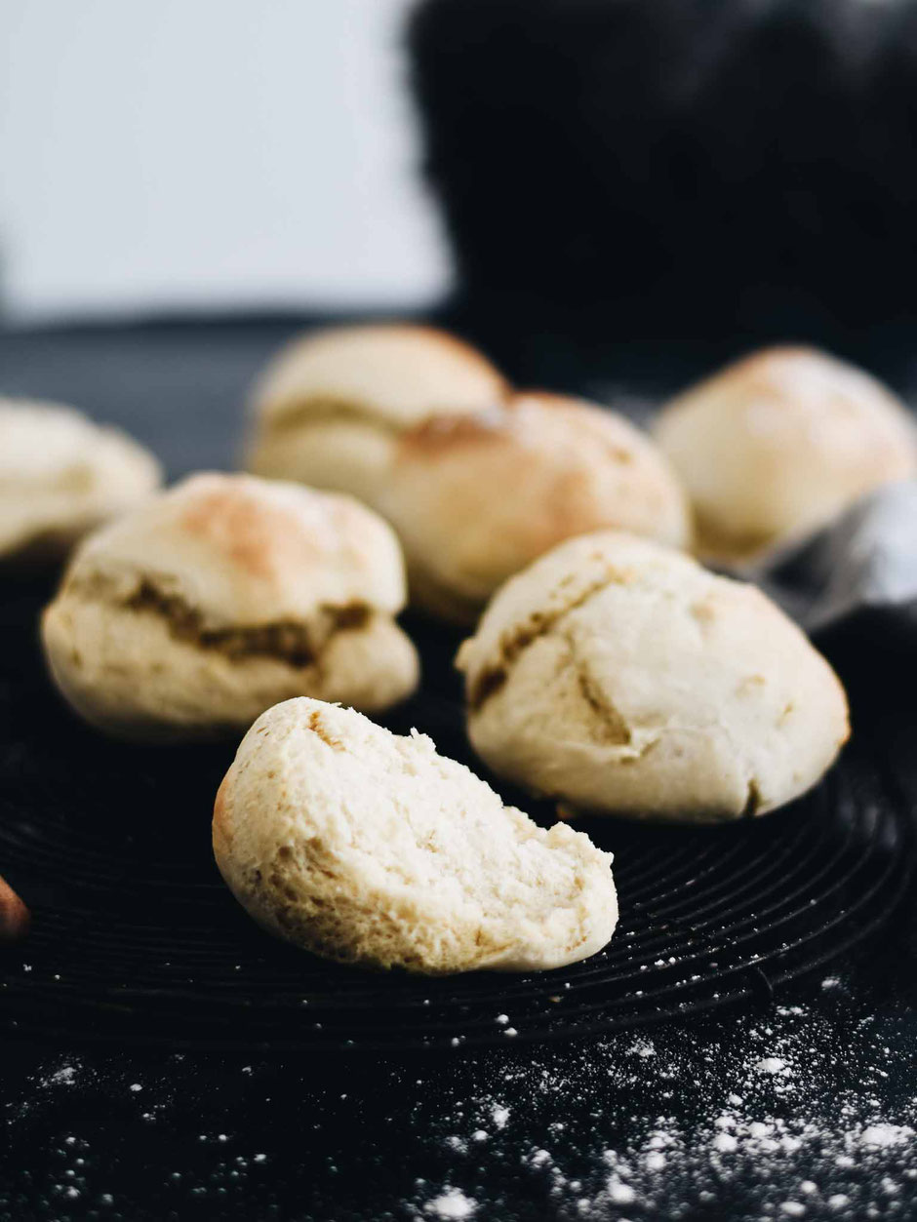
Distance of the split bread roll at [400, 853] from the lens? No need to be exact.
Around 323 mm.

How do the point at [446, 498] and the point at [345, 965] compare, which is closer to the camera?
It's the point at [345, 965].

Find the distance between the split bread roll at [400, 853] and the point at [690, 1005]. No need to be exact.
Close to 50 mm.

how far between the point at [345, 965] and the point at [446, 498]
No need to be exact.
Estimated: 161 mm.

What distance separates the point at [690, 1005] from the camera? No need to be exact.
The camera is 312 mm from the point at [690, 1005].

